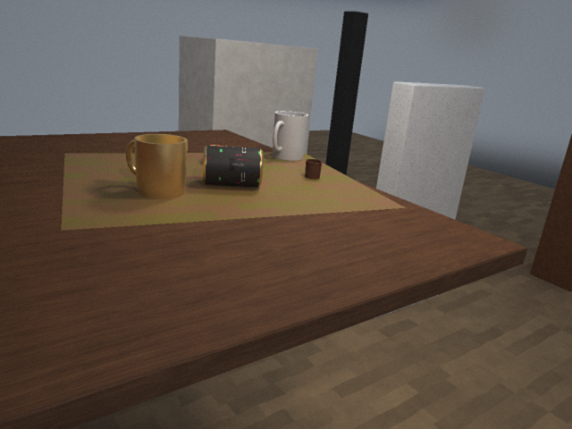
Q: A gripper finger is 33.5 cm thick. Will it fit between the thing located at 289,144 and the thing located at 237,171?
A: no
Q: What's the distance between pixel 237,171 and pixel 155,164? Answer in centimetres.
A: 15.5 cm
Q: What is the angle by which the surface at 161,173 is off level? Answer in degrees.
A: 88 deg
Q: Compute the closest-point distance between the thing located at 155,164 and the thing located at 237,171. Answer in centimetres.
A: 3.4 cm
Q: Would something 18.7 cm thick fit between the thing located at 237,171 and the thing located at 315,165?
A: no
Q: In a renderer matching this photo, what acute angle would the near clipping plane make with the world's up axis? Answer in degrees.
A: 20 deg
